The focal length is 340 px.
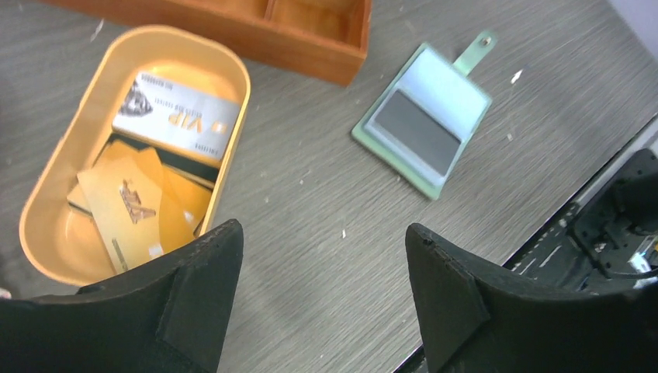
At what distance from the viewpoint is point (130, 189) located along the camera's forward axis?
0.789 ft

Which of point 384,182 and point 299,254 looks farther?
point 384,182

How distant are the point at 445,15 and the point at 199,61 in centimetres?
30.0

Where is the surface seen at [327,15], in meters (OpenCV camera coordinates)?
(-0.002, -0.183, 0.352)

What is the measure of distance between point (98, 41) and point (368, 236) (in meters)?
0.282

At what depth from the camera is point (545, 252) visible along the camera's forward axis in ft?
1.137

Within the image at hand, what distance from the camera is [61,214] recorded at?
0.225 metres

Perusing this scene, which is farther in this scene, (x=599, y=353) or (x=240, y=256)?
(x=240, y=256)

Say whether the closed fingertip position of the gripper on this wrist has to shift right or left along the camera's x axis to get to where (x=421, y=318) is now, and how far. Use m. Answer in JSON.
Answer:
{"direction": "right", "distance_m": 0.037}

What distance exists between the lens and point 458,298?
0.290 feet

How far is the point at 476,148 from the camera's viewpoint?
0.361 meters

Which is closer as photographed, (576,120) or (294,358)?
(294,358)

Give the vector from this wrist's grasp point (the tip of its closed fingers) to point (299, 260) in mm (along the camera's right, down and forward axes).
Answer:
(-21, 41, 124)

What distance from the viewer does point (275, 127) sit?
0.985 ft

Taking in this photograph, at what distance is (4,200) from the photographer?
0.747ft

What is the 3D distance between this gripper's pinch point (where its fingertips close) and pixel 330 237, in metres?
0.139

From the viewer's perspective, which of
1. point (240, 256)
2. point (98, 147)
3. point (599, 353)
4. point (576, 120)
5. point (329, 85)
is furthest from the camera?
point (576, 120)

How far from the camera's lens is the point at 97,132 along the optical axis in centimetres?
24.4

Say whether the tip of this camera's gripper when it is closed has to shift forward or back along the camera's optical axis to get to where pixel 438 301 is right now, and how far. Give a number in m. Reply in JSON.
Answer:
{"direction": "back", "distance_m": 0.045}

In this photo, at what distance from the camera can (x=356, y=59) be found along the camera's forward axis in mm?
293

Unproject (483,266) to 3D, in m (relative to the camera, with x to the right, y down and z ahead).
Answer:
(0.042, 0.021, 0.091)

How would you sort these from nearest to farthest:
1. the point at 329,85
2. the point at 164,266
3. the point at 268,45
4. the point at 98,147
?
the point at 164,266 < the point at 98,147 < the point at 268,45 < the point at 329,85

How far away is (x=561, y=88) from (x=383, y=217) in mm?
321

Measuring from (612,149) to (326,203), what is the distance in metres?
0.394

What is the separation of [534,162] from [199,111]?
35.8 centimetres

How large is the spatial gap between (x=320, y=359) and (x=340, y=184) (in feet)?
0.471

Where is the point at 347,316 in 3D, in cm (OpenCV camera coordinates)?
(1.5, 10.4, 27.2)
